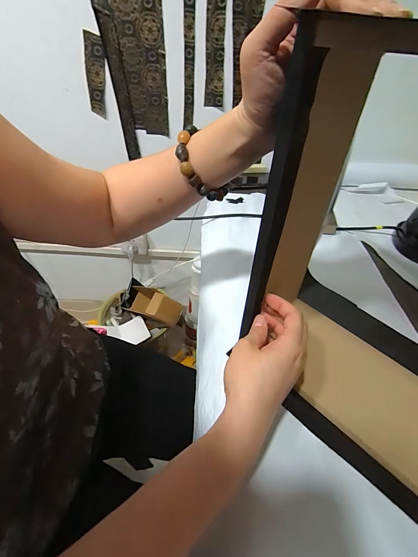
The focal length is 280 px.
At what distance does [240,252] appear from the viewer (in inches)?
20.89

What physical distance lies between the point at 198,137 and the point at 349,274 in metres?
0.365

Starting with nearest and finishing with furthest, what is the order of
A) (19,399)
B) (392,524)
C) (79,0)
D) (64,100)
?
(19,399)
(392,524)
(79,0)
(64,100)

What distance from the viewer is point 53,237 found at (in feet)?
1.047

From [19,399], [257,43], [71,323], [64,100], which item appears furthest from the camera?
[64,100]

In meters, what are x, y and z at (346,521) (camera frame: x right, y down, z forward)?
(0.123, 0.217, 0.262)

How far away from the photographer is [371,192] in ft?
2.466

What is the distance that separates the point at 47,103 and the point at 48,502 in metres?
0.853

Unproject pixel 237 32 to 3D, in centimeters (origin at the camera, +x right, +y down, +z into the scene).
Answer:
(6.6, -57.1, 62.2)

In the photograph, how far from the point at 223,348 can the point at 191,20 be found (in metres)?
0.710

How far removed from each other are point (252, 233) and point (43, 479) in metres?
0.527

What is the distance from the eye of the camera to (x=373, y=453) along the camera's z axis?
0.969ft

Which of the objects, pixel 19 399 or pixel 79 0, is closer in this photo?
pixel 19 399

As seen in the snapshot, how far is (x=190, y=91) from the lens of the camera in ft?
2.285

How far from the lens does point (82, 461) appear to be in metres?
0.343

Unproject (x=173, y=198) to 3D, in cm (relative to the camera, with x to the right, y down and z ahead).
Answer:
(-4.0, -9.2, 31.8)

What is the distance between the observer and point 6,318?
216mm

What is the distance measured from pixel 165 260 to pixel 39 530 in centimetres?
83.7

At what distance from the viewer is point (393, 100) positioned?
1.904ft

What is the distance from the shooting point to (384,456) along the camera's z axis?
288mm

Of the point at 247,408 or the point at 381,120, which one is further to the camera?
the point at 381,120

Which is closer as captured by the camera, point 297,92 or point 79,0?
point 297,92
